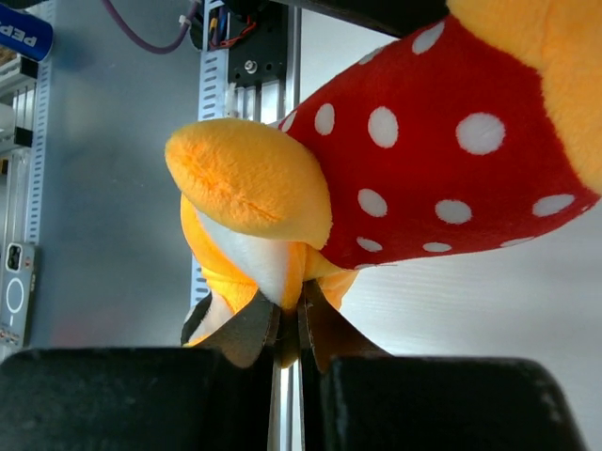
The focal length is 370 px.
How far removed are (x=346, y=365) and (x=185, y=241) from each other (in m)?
0.412

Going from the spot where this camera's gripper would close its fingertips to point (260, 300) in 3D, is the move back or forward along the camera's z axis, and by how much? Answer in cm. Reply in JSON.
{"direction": "back", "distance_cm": 3.9}

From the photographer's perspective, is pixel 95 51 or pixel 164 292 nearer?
pixel 164 292

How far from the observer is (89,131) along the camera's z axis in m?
0.534

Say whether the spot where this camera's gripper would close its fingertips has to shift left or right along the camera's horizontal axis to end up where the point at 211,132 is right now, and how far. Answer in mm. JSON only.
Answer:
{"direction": "left", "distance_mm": 19}

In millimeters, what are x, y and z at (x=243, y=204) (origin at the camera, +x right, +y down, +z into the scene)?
(-14, -6, 93)

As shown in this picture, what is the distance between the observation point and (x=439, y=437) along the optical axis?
3.0 cm

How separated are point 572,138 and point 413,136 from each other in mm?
29

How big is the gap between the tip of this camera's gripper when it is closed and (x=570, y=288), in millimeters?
207

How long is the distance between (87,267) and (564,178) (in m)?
0.569

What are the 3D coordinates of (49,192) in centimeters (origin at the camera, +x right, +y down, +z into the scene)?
(-40.0, -5.8, 58.0)

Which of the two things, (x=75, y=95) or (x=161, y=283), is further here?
(x=75, y=95)

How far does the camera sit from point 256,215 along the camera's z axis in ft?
0.308

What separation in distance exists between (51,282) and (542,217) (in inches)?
25.68

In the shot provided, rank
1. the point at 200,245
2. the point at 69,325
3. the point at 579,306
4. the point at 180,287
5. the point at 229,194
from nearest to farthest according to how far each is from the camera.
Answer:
the point at 229,194 → the point at 200,245 → the point at 579,306 → the point at 180,287 → the point at 69,325

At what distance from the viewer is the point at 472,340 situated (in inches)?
10.60

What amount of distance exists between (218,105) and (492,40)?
1.258ft

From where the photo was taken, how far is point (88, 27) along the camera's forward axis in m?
0.557

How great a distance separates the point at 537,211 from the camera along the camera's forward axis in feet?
0.258

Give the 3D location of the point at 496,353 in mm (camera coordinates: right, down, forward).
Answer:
(140, 90, 261)

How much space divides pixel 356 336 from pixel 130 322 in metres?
0.451

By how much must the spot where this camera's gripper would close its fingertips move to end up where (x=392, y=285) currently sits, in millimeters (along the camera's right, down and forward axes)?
(79, 26, 153)

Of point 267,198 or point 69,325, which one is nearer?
point 267,198

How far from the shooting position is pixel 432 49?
73 mm

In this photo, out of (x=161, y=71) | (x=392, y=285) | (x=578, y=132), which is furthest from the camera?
(x=161, y=71)

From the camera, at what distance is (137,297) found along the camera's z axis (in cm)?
45.7

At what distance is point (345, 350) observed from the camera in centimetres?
7.4
